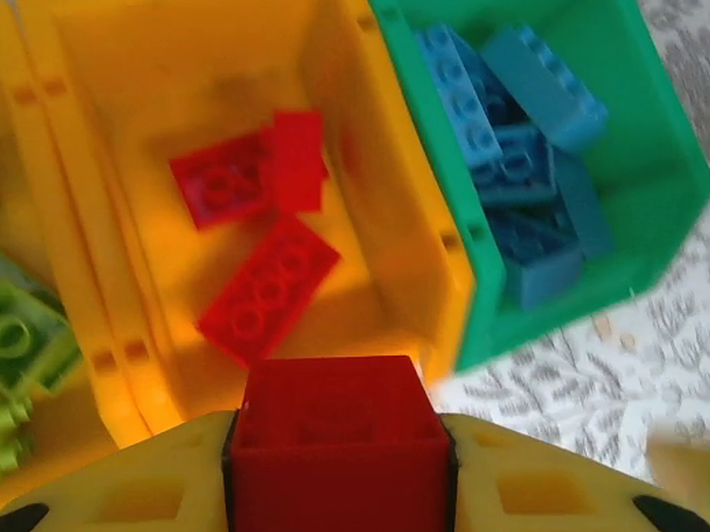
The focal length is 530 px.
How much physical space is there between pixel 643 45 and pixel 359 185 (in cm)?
13.6

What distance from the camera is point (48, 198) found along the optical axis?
160 millimetres

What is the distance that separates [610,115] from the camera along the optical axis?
0.820 feet

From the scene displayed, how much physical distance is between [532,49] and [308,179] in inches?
5.00

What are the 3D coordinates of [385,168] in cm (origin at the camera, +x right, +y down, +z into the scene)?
(1.2, -3.8, 20.9)

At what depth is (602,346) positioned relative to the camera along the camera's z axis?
29.7cm

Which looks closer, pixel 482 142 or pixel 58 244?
pixel 58 244

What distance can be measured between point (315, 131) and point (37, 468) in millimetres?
172

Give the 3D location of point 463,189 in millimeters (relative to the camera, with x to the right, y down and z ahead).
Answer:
(39, -28, 196)

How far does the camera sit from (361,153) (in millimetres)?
225

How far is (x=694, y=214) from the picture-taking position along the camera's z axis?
236mm

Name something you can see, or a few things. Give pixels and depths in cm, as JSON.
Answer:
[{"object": "red brick", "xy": [339, 467], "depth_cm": 7.3}]

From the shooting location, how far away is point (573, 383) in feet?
0.950

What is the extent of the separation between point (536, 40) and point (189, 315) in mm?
207

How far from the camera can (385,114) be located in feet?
0.642

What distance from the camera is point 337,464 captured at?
7.3cm

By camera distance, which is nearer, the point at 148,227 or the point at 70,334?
the point at 70,334

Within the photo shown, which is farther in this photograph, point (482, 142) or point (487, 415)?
point (487, 415)
